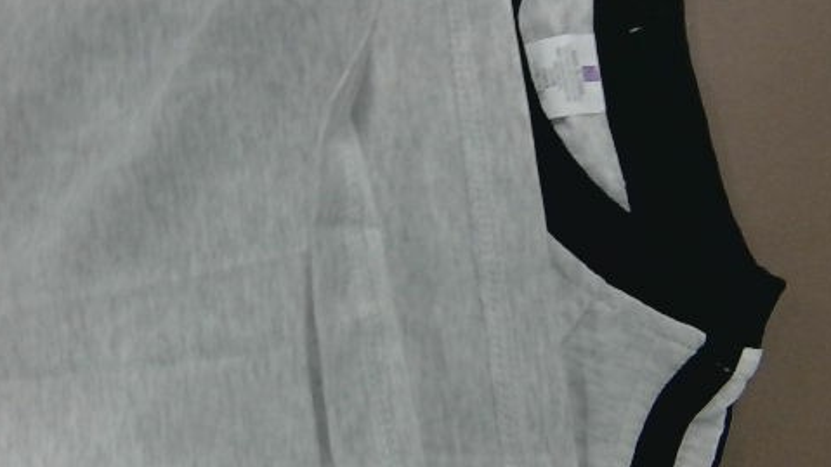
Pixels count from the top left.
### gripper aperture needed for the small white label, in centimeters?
Approximately 2.1 centimeters.

